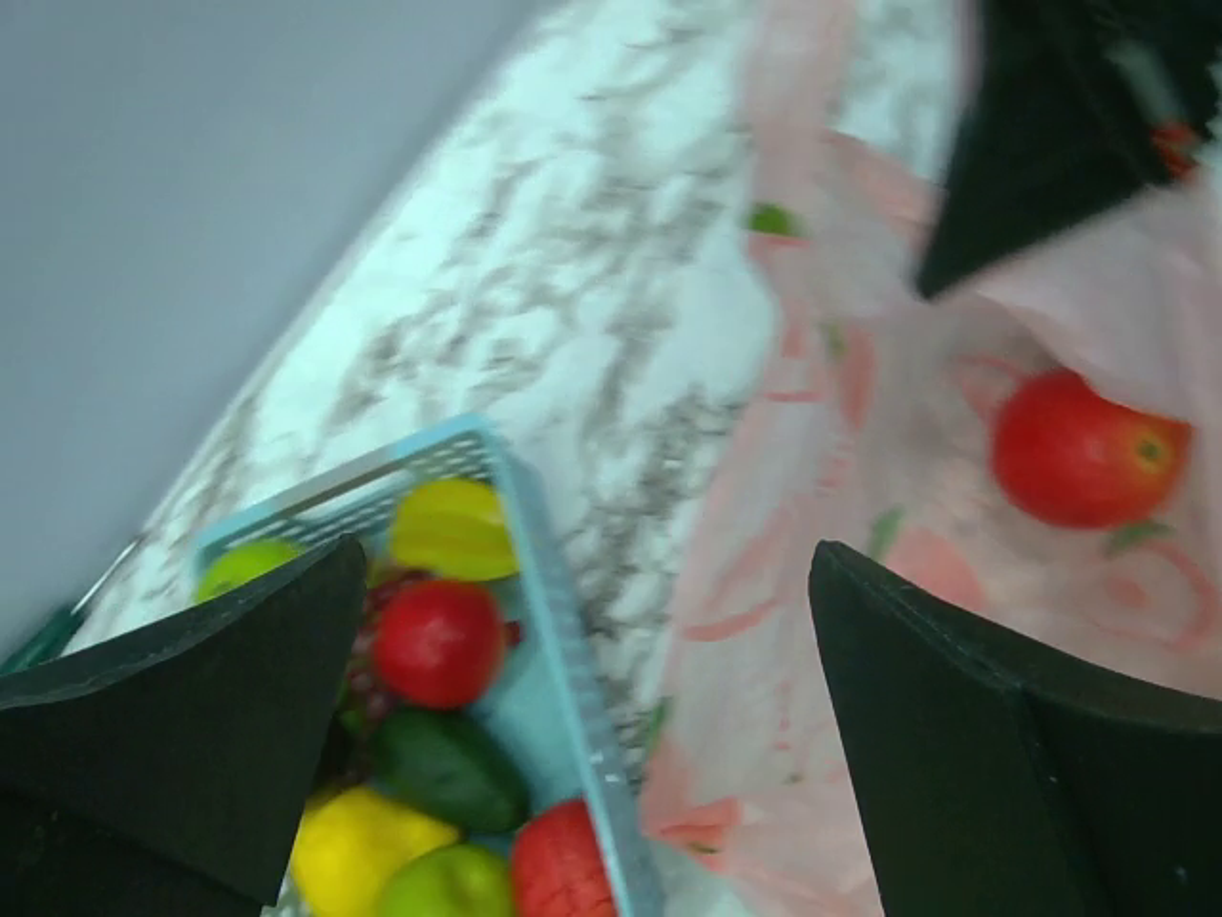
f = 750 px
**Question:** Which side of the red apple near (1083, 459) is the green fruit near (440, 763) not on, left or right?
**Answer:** right

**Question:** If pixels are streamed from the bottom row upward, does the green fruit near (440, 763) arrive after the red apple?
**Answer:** no

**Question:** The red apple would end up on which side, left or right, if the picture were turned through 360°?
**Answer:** right

